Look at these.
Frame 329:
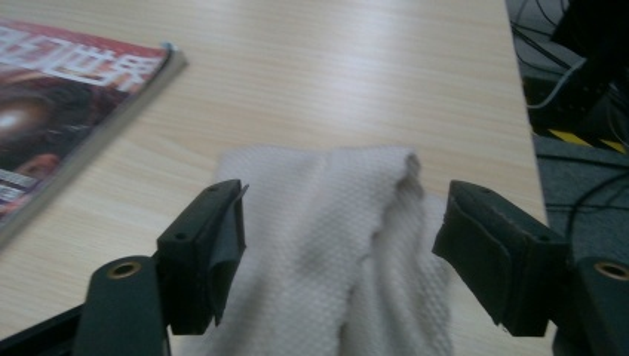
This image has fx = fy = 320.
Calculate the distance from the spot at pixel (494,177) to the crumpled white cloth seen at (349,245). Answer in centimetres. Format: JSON {"result_cm": 10.5}
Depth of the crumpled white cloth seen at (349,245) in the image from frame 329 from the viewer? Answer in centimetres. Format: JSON {"result_cm": 13.9}
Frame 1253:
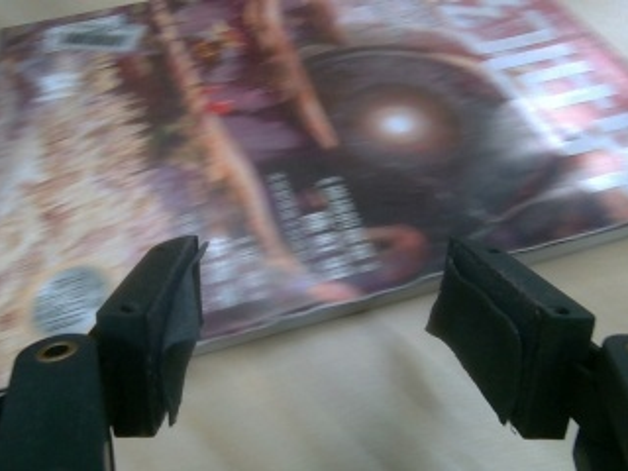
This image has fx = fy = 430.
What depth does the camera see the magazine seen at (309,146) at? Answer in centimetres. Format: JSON {"result_cm": 16.0}
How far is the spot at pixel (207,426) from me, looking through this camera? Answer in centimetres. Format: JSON {"result_cm": 11.1}
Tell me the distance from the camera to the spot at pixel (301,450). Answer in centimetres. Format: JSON {"result_cm": 11.1}
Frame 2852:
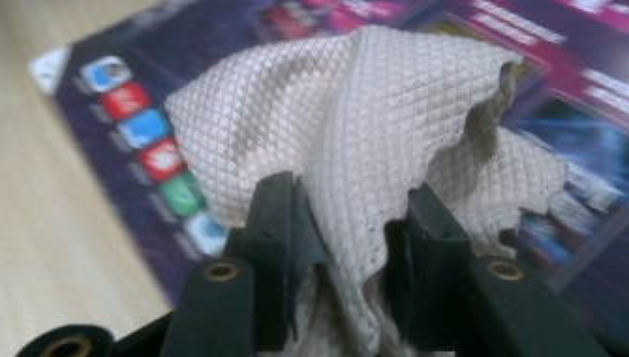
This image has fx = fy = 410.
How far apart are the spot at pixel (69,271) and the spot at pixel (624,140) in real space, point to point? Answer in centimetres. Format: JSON {"result_cm": 17.1}
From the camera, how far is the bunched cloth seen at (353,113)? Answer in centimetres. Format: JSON {"result_cm": 8.4}
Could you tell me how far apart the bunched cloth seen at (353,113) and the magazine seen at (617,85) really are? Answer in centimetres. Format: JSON {"result_cm": 10.6}
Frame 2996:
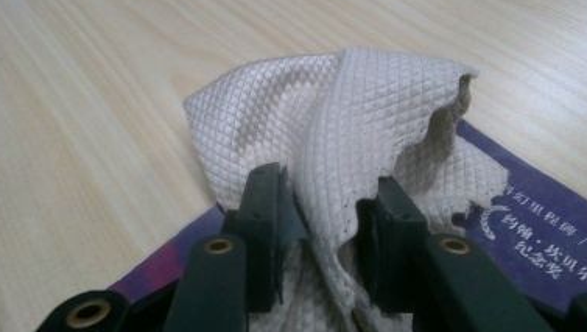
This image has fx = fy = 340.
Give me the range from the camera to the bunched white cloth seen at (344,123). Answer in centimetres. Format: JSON {"result_cm": 8.6}
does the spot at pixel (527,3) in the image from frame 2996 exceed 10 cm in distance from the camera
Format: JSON {"result": true}
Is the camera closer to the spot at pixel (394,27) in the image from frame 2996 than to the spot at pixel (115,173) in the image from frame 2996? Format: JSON {"result": false}
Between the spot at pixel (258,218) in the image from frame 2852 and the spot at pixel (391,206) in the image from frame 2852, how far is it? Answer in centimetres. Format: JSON {"result_cm": 2.4}
